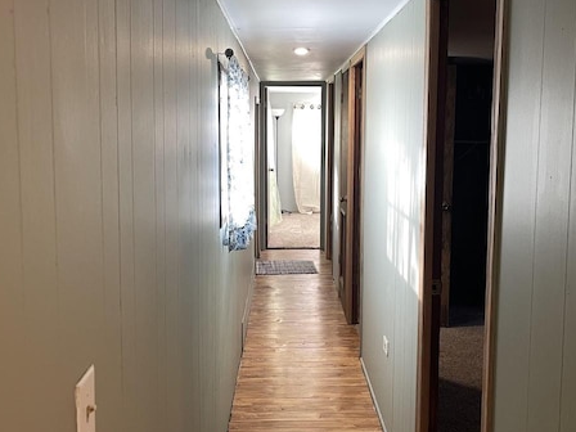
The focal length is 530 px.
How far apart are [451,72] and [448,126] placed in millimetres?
467

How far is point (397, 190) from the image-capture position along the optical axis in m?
2.61

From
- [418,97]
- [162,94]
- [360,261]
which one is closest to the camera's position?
[162,94]

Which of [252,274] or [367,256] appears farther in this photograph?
[252,274]

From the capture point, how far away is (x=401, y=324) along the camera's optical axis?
255cm

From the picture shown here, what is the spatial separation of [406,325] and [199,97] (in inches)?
54.7

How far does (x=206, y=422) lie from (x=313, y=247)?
5254 mm

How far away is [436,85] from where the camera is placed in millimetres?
2034

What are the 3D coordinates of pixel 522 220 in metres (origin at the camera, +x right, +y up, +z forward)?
(0.56, -0.01, 1.25)

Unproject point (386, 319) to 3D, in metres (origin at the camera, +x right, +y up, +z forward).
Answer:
(0.54, -0.57, 2.93)

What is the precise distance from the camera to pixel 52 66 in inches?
26.0

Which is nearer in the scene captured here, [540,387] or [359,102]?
[540,387]

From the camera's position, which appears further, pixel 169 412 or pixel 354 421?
pixel 354 421

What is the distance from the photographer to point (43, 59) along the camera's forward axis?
0.63m

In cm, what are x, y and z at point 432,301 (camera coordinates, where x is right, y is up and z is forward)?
(59, -35, 217)

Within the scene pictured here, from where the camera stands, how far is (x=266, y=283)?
5573mm

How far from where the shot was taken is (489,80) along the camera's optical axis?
179 inches

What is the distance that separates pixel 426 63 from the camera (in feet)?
6.76

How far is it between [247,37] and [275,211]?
5882 millimetres

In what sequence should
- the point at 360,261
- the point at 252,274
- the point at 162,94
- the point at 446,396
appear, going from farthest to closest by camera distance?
the point at 252,274 → the point at 360,261 → the point at 446,396 → the point at 162,94

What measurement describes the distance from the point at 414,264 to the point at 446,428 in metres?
1.20

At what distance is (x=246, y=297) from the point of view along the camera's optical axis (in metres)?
4.35

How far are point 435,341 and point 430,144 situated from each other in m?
0.81
